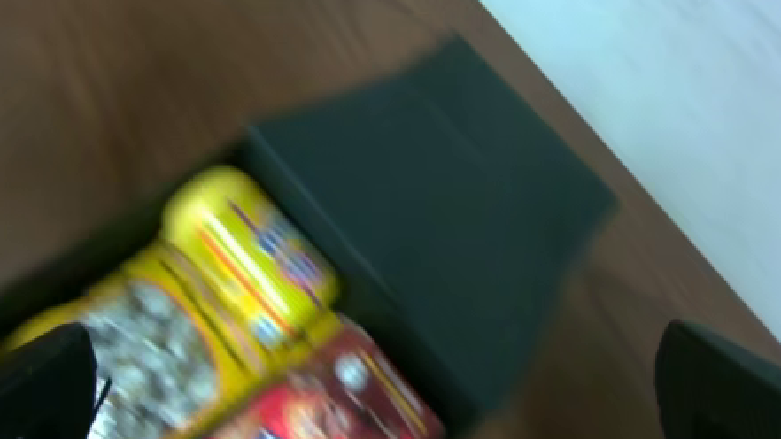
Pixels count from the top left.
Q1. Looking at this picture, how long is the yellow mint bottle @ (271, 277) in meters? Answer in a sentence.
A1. My estimate is 0.098m.

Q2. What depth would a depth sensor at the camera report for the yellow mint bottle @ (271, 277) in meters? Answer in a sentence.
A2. It's roughly 0.297m from the lens.

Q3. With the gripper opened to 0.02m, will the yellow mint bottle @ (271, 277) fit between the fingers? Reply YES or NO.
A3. NO

